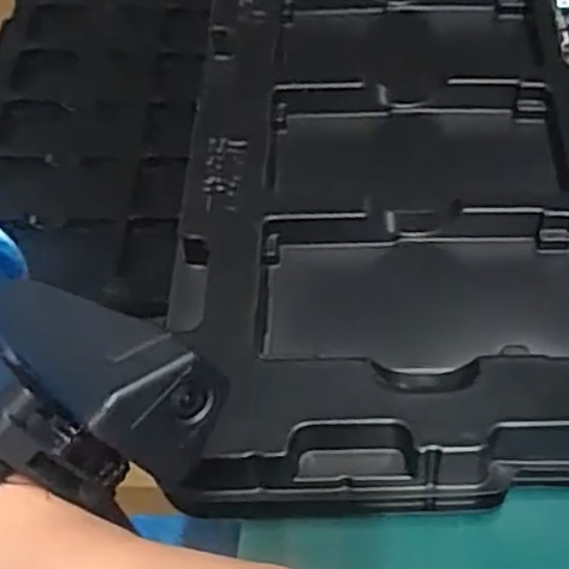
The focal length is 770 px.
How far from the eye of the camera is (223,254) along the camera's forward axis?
0.318 m

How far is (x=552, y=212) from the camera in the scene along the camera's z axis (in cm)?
31.5

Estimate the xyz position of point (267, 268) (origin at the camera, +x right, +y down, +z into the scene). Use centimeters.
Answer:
(-0.5, -0.5, 33.0)

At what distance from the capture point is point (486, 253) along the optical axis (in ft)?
1.076

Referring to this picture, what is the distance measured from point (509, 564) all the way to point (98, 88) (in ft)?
2.447

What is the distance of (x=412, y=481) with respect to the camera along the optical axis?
0.851 feet

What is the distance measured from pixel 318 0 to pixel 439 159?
0.118 m

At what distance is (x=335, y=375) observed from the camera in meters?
0.277

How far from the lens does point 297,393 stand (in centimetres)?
27.0

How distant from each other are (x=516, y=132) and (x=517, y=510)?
0.195 meters

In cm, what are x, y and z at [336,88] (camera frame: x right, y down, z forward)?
(2.8, -9.0, 38.1)

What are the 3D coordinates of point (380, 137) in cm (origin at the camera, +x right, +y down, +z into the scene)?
(5.0, -6.9, 38.8)

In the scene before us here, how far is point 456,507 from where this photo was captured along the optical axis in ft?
0.887

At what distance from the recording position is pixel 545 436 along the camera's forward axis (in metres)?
0.254

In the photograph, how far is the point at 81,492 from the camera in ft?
0.631
